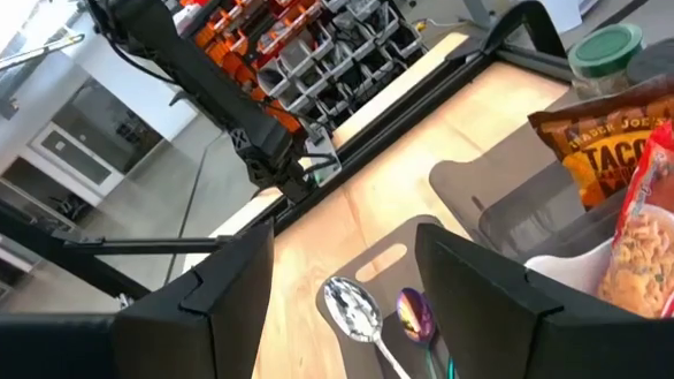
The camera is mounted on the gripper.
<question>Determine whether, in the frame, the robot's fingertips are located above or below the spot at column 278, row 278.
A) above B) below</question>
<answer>A</answer>
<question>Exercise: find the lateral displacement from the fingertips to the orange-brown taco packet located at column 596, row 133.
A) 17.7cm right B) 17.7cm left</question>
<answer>A</answer>
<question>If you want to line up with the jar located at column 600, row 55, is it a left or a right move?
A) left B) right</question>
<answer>B</answer>
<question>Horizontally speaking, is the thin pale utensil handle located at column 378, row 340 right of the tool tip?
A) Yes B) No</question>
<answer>A</answer>
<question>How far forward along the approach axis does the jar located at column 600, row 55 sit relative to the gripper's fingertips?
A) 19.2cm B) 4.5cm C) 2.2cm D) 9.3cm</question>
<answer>A</answer>
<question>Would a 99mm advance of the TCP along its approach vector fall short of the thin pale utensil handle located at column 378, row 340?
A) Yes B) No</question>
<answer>A</answer>
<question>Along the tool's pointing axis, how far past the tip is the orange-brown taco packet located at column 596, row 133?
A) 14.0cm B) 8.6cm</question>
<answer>A</answer>
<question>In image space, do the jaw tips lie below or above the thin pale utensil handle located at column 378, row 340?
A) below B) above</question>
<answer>B</answer>
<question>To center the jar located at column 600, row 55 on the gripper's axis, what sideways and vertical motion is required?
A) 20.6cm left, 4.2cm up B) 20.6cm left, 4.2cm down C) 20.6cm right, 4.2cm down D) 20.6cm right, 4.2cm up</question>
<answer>D</answer>
